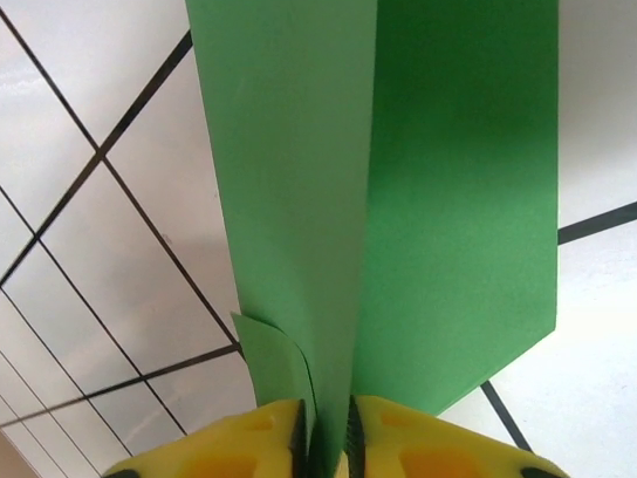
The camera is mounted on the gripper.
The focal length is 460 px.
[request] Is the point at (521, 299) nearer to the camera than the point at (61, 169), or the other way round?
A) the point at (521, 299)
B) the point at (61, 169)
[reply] A) the point at (521, 299)
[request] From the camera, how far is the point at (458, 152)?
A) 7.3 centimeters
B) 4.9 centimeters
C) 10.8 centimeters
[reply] C) 10.8 centimeters
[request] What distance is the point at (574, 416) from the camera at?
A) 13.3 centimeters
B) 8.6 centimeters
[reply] A) 13.3 centimeters
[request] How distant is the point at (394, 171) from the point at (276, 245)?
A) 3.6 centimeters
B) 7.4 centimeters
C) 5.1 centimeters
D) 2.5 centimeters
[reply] C) 5.1 centimeters
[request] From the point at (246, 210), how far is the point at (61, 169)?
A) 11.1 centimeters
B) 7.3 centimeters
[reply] A) 11.1 centimeters
